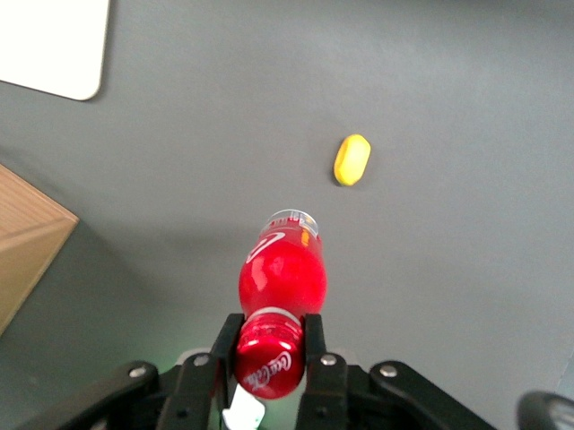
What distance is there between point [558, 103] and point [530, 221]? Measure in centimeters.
It comes to 20.9 cm.
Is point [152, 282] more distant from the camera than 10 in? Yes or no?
yes
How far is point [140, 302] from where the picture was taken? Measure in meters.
It's 0.644 m away.
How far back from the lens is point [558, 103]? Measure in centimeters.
58.6 cm from the camera.
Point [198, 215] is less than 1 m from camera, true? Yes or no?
yes
